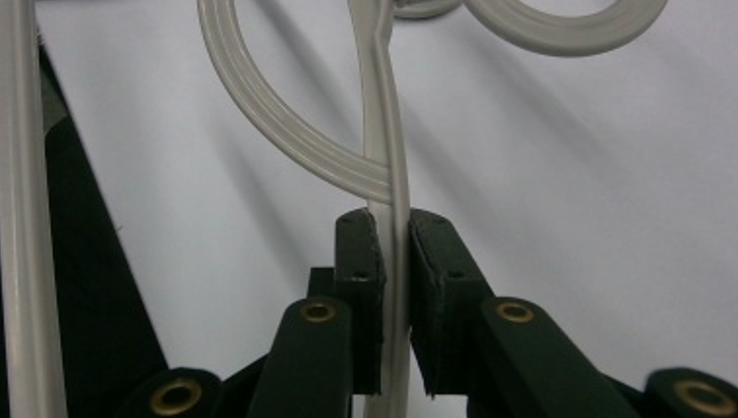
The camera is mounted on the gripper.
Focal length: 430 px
Compare the depth of pixel (594,67) and pixel (330,143); which is closer to the camera? pixel (330,143)
Compare the depth of pixel (619,286) and pixel (147,167); which is closer to the camera? pixel (619,286)
Compare the depth of pixel (563,32) and pixel (496,202); which is closer to the camera? pixel (563,32)
Taking depth into account, what's the distance between pixel (496,202) and pixel (633,274)? (Unit: centimeters) 5.4
